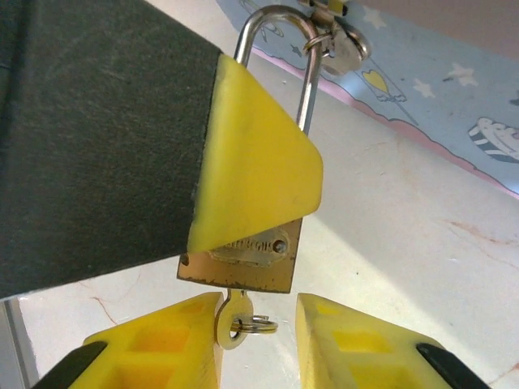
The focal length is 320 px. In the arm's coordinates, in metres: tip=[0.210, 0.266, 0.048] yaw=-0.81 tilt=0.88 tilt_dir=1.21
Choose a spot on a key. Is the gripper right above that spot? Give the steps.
Key: pixel (229, 323)
Spot straight below the gripper: (262, 308)
Error right in the picture ≈ -0.001 m
Error up in the picture ≈ -0.004 m
Picture right, in the arm's axes = (cos(yaw), sin(yaw)) = (cos(-0.81), sin(-0.81)) = (0.689, -0.724)
Picture up, in the arm's axes = (-sin(yaw), cos(yaw)) = (0.724, 0.689)
Move = error right × picture right + error up × picture up = -0.001 × (0.689, -0.724) + (-0.004) × (0.724, 0.689) = (-0.004, -0.002) m
New position = tip + move = (0.210, 0.266) + (-0.004, -0.002) = (0.206, 0.264) m
Length of the move = √((-0.004)² + (-0.002)²) = 0.004 m
Lined up (within 0.02 m)? 0.004 < 0.02, so yes
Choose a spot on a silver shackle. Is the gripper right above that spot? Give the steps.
Silver shackle: pixel (276, 33)
Spot straight below the gripper: (262, 308)
Error right in the picture ≈ 0.008 m
Error up in the picture ≈ 0.095 m
Picture right, in the arm's axes = (cos(yaw), sin(yaw)) = (cos(-0.81), sin(-0.81)) = (0.689, -0.724)
Picture up, in the arm's axes = (-sin(yaw), cos(yaw)) = (0.724, 0.689)
Move = error right × picture right + error up × picture up = 0.008 × (0.689, -0.724) + 0.095 × (0.724, 0.689) = (0.074, 0.060) m
New position = tip + move = (0.210, 0.266) + (0.074, 0.060) = (0.284, 0.326) m
Length of the move = √(0.074² + 0.060²) = 0.095 m
Lined up (within 0.02 m)? 0.095 ≥ 0.02, so no
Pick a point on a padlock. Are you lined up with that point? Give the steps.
Padlock: pixel (252, 262)
Spot straight below the gripper: (262, 308)
Error right in the picture ≈ 0.007 m (as if seen from straight overhead; perspective puts the point's pixel left of the landing spot)
Error up in the picture ≈ 0.011 m
Picture right, in the arm's axes = (cos(yaw), sin(yaw)) = (cos(-0.81), sin(-0.81)) = (0.689, -0.724)
Picture up, in the arm's axes = (-sin(yaw), cos(yaw)) = (0.724, 0.689)
Move = error right × picture right + error up × picture up = 0.007 × (0.689, -0.724) + 0.011 × (0.724, 0.689) = (0.013, 0.003) m
New position = tip + move = (0.210, 0.266) + (0.013, 0.003) = (0.223, 0.269) m
Length of the move = √(0.013² + 0.003²) = 0.013 m
Lined up (within 0.02 m)? 0.013 < 0.02, so yes
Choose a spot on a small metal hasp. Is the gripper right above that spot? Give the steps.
Small metal hasp: pixel (345, 44)
Spot straight below the gripper: (262, 308)
Error right in the picture ≈ 0.034 m
Error up in the picture ≈ 0.066 m
Picture right, in the arm's axes = (cos(yaw), sin(yaw)) = (cos(-0.81), sin(-0.81)) = (0.689, -0.724)
Picture up, in the arm's axes = (-sin(yaw), cos(yaw)) = (0.724, 0.689)
Move = error right × picture right + error up × picture up = 0.034 × (0.689, -0.724) + 0.066 × (0.724, 0.689) = (0.071, 0.021) m
New position = tip + move = (0.210, 0.266) + (0.071, 0.021) = (0.281, 0.287) m
Length of the move = √(0.071² + 0.021²) = 0.074 m
Lined up (within 0.02 m)? 0.074 ≥ 0.02, so no
